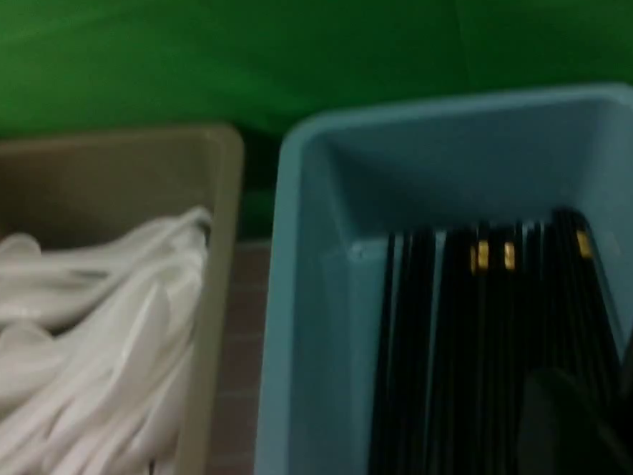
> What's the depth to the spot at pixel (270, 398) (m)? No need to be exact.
0.28
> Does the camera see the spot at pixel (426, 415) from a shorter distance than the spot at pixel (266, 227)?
yep
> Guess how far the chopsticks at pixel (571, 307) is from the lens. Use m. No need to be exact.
0.35
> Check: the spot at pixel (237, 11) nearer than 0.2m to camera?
nope
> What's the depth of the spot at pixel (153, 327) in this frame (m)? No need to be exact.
0.37
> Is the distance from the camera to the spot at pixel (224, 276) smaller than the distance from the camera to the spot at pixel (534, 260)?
yep
